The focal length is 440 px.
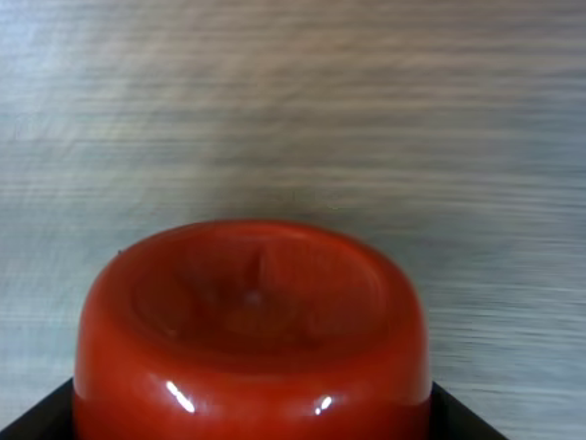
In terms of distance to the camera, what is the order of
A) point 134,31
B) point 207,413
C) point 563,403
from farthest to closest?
point 563,403, point 134,31, point 207,413

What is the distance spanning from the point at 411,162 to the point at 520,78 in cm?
3.2

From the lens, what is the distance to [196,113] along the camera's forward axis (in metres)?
0.112

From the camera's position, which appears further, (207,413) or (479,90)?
(479,90)

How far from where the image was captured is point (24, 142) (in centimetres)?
11.3

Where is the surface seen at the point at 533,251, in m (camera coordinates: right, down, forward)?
(0.065, 0.009, 0.124)

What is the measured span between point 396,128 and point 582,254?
2.46 inches

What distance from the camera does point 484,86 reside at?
111mm

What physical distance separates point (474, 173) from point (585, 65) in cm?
3.5

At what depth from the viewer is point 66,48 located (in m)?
0.106

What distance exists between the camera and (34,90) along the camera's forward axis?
10.9cm

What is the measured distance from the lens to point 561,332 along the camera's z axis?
13.2 centimetres

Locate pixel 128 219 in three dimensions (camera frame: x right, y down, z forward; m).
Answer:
(-0.047, 0.000, 0.120)

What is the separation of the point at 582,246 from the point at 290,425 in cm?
10.1

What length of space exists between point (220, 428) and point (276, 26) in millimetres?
89

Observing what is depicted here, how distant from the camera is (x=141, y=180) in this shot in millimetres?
117

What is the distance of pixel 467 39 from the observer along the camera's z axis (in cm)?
10.8

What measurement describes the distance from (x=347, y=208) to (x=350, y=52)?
0.130 ft

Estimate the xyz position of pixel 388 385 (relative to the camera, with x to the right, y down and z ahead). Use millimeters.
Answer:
(16, 28, 74)

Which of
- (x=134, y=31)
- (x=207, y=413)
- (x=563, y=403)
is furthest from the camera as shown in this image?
(x=563, y=403)

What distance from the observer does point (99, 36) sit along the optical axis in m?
0.106

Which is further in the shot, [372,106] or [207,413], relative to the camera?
[372,106]
